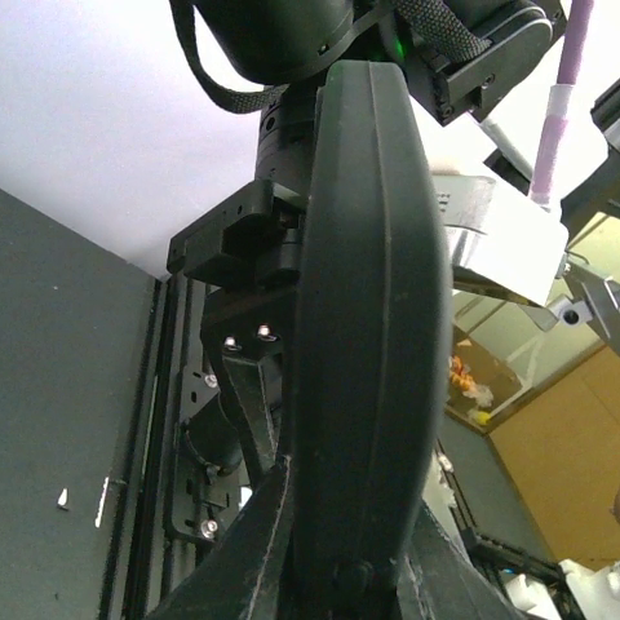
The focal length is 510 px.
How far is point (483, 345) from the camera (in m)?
3.622
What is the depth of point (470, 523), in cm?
82.7
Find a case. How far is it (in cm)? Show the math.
Position in the image: (363, 297)
Edges: (294, 336), (447, 352)
Apparent size = √((447 − 294)² + (352 − 336)²) = 154 px
True size ≈ 1.5 cm
Distance from the camera = focal length × true size / apparent size = 510 × 1.5 / 154 = 5.0 cm
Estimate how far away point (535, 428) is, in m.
3.706
